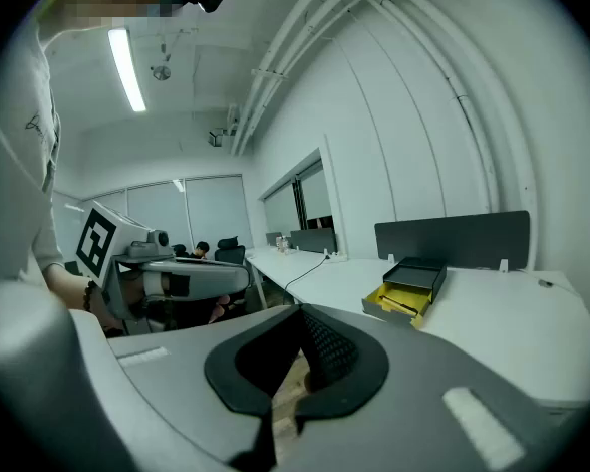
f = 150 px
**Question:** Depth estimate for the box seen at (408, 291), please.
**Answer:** In this image, the depth of the box seen at (408, 291) is roughly 49.7 centimetres.

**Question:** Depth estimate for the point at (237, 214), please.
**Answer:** In this image, the depth of the point at (237, 214) is roughly 298.9 centimetres.

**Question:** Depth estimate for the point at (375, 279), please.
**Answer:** In this image, the depth of the point at (375, 279) is roughly 68.6 centimetres.

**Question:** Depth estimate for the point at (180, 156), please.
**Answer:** In this image, the depth of the point at (180, 156) is roughly 245.1 centimetres.

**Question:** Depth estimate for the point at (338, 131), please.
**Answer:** In this image, the depth of the point at (338, 131) is roughly 108.5 centimetres.

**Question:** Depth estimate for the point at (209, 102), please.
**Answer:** In this image, the depth of the point at (209, 102) is roughly 219.6 centimetres.

